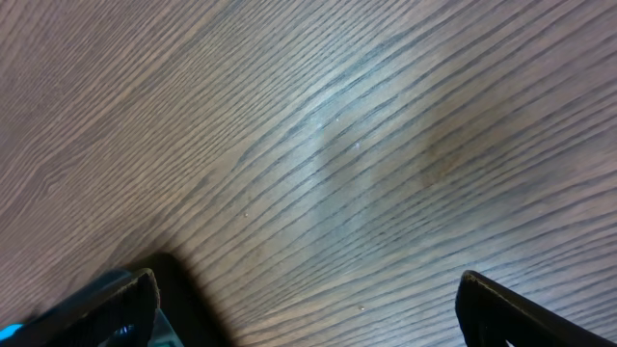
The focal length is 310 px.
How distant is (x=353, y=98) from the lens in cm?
19.9

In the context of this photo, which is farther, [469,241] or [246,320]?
[246,320]

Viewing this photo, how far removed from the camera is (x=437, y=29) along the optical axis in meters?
0.18

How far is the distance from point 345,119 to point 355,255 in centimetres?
9.5

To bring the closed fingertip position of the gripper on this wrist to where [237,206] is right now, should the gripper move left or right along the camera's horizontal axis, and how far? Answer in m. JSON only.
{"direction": "left", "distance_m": 0.051}

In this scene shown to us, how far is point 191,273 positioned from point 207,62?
6.73 inches

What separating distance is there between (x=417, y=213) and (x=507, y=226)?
0.05 metres

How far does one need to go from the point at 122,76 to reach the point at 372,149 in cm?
20.1

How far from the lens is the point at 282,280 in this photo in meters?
0.24

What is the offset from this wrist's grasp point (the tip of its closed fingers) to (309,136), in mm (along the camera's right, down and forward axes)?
(3, -59, 117)

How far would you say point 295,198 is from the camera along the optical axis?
224 mm

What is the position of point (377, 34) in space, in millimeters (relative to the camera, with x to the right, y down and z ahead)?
(43, -83, 188)

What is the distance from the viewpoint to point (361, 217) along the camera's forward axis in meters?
0.21

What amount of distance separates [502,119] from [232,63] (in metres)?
0.17

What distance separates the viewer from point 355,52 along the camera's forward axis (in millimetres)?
194

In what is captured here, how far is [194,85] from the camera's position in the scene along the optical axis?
22.8 centimetres

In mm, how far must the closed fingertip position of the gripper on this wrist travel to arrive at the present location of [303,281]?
148

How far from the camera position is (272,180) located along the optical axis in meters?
0.23

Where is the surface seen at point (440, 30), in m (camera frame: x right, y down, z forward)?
(0.077, -0.082, 0.178)

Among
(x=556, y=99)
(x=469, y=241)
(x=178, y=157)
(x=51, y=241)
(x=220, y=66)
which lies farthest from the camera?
(x=51, y=241)

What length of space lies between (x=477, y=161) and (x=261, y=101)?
0.14 metres

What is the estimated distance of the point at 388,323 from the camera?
223mm

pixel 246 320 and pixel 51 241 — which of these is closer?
pixel 246 320

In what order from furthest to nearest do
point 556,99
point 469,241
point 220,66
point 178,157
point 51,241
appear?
point 51,241, point 178,157, point 220,66, point 469,241, point 556,99

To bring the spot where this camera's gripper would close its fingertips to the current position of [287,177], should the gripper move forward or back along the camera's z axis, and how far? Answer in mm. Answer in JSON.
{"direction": "forward", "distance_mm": 127}

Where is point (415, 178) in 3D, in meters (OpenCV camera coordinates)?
(0.069, 0.004, 0.198)

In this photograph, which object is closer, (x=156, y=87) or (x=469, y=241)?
(x=469, y=241)
